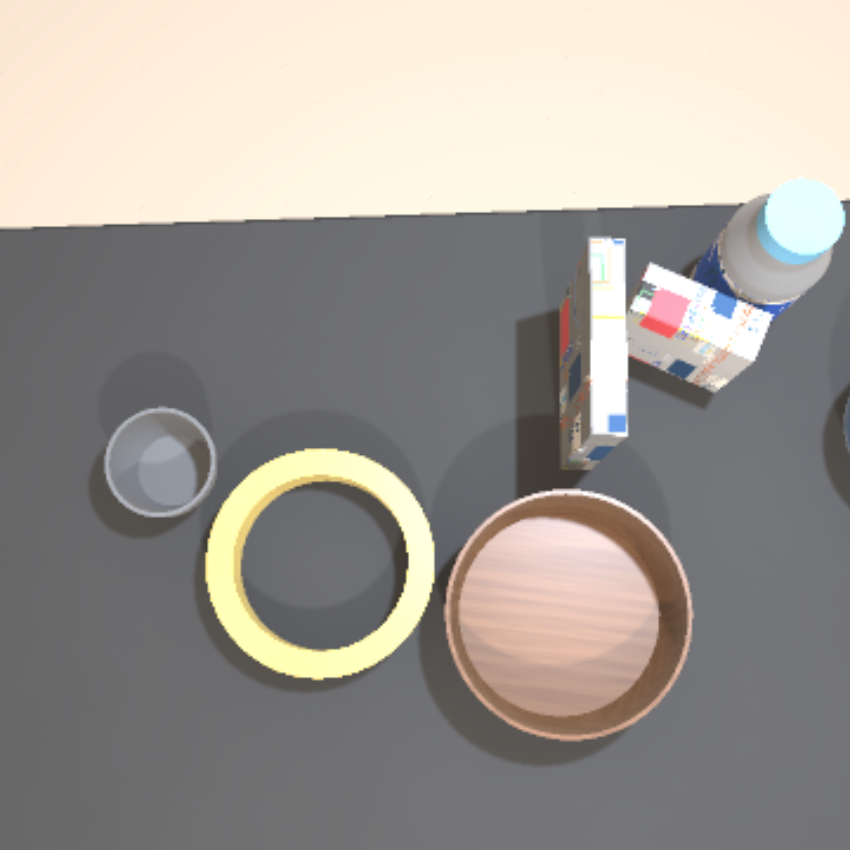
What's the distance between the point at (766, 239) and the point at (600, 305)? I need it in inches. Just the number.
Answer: 2.8
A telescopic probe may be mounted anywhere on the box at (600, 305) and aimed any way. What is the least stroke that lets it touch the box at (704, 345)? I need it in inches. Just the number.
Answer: 0.3
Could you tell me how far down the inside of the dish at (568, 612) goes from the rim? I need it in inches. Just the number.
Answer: 1.4
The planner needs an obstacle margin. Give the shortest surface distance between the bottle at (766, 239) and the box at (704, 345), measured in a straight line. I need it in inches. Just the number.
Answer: 0.2
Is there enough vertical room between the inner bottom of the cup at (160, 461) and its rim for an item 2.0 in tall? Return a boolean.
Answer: false
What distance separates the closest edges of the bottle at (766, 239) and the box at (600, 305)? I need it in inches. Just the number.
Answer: 1.8
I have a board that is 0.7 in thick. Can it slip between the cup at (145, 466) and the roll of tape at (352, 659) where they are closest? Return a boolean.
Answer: false
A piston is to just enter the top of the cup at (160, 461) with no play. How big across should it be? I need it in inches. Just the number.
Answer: 1.7
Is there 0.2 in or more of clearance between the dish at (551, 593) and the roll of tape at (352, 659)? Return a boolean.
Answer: true
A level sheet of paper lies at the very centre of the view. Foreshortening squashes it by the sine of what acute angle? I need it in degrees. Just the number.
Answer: 81
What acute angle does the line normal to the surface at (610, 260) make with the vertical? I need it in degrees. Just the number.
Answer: 1
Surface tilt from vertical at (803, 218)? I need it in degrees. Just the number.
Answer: 90
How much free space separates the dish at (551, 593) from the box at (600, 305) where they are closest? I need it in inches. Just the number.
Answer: 0.5
